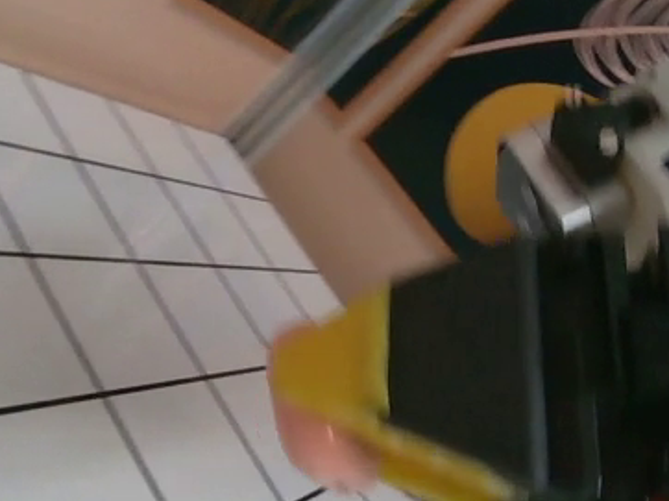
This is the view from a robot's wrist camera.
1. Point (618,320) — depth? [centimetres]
I'd say 16.8 cm.
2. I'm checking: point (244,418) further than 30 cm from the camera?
Yes.
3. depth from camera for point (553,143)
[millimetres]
Approximately 228 mm.
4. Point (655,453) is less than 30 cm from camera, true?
Yes.
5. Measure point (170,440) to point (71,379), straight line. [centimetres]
I get 6.9 cm.
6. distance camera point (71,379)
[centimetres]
Depth: 38.1 cm.
